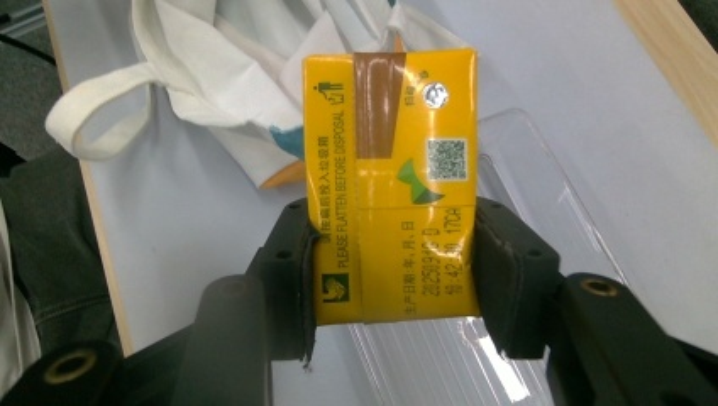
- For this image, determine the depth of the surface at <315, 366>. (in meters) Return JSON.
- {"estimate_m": 0.280}
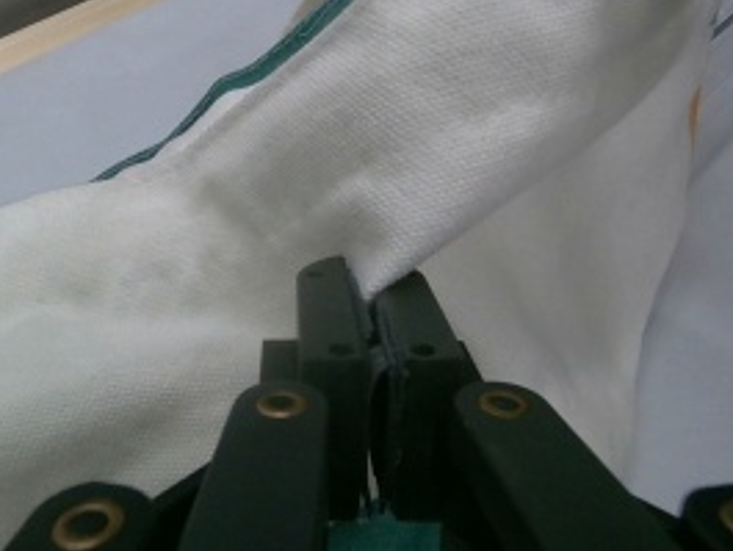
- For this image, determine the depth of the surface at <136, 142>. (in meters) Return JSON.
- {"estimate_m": 0.317}
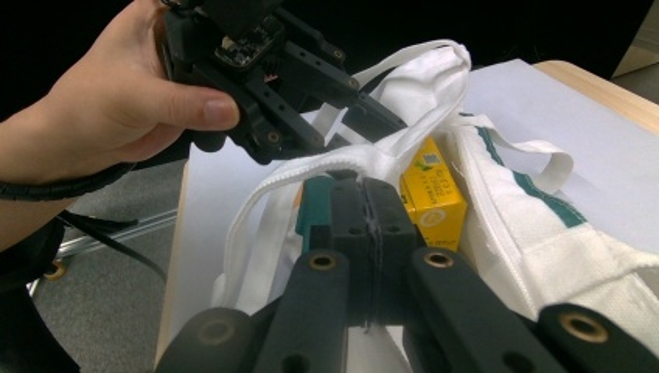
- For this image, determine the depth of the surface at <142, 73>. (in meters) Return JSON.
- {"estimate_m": 0.171}
